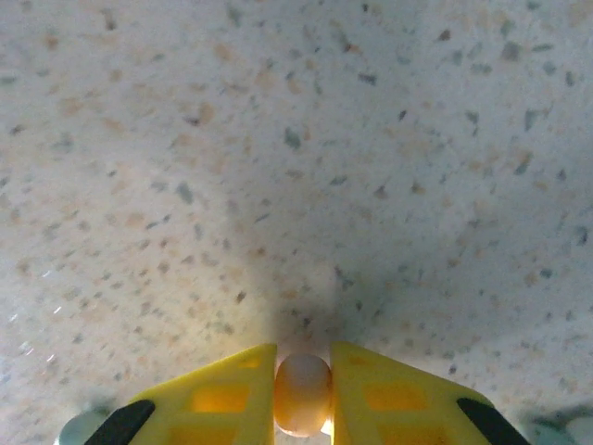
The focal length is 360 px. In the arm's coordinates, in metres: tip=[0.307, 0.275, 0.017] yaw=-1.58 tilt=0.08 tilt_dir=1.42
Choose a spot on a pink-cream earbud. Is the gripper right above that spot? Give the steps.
Pink-cream earbud: pixel (303, 391)
Spot straight below the gripper: (303, 361)
Error right in the image ≈ 0.000 m
Error up in the image ≈ 0.000 m
Image right, in the arm's axes = (cos(yaw), sin(yaw)) = (cos(-1.58), sin(-1.58)) = (-0.009, -1.000)
Image up, in the arm's axes = (-sin(yaw), cos(yaw)) = (1.000, -0.009)
Move = error right * image right + error up * image up = 0.000 * (-0.009, -1.000) + 0.000 * (1.000, -0.009) = (0.000, 0.000) m
Target = tip + move = (0.307, 0.275) + (0.000, 0.000) = (0.307, 0.275) m
Distance to move = sqrt(0.000^2 + 0.000^2) = 0.000 m
Lined up (within 0.02 m)? 0.000 < 0.02, so yes
